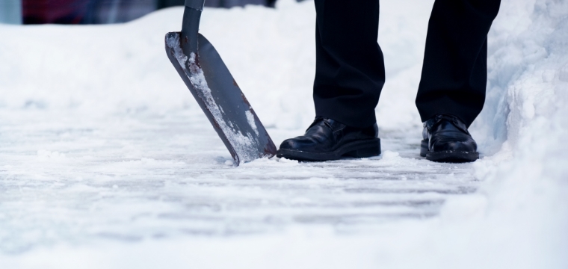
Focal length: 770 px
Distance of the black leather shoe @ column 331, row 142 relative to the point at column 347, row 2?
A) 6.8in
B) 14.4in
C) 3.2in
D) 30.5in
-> B) 14.4in
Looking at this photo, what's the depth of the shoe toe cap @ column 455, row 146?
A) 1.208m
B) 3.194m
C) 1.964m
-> C) 1.964m
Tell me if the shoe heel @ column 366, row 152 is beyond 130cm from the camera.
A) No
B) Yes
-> B) Yes
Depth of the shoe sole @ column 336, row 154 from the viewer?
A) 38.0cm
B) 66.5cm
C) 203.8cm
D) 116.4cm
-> C) 203.8cm
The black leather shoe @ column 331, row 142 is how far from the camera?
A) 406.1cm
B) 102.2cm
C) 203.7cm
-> C) 203.7cm
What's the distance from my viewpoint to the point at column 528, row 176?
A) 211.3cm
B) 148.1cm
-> B) 148.1cm
